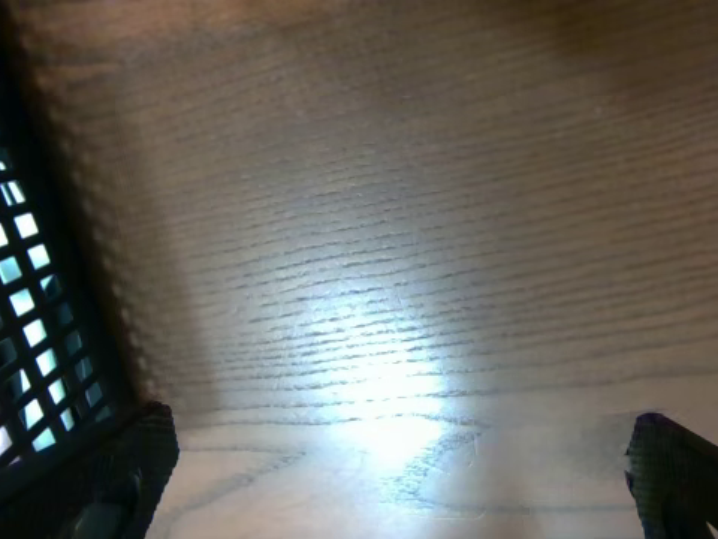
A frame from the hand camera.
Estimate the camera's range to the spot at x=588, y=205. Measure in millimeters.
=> 178
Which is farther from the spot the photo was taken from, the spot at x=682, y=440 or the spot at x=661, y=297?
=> spot at x=661, y=297
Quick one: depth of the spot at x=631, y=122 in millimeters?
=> 166
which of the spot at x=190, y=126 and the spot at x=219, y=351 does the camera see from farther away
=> spot at x=219, y=351
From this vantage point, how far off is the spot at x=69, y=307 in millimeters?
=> 203
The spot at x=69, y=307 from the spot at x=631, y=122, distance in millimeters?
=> 227
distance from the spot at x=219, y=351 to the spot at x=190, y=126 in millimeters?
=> 98
